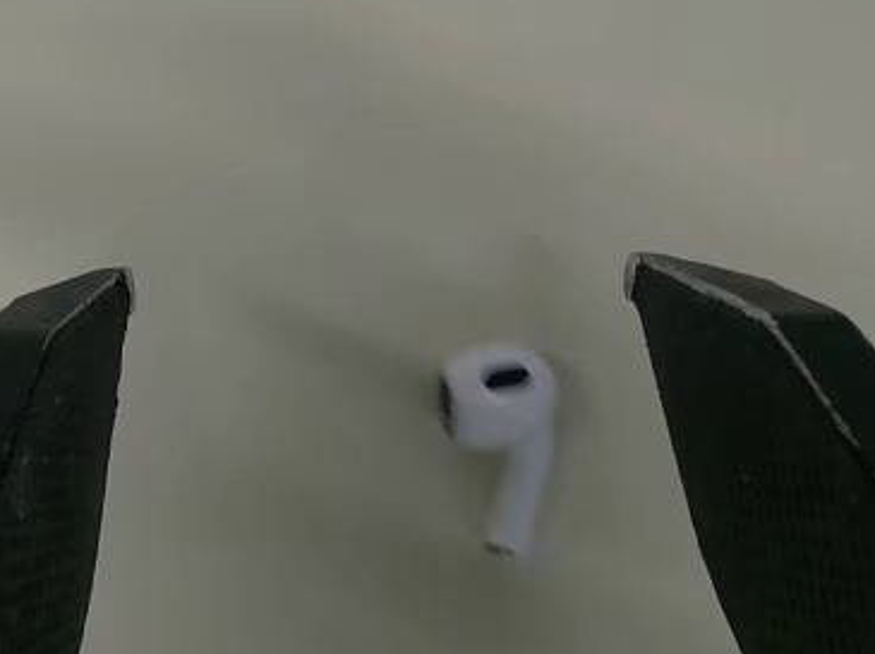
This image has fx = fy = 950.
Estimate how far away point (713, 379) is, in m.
0.084
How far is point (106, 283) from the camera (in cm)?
9.3
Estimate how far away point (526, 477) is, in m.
0.126
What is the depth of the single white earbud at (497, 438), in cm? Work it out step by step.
Real size ≈ 2.7 cm
Edge pixels: (497, 346), (497, 554)
Size in the image = 554 − 346 = 208 px
Depth = focal length × real size ÷ size in the image = 950 × 2.7 ÷ 208 = 12.3 cm
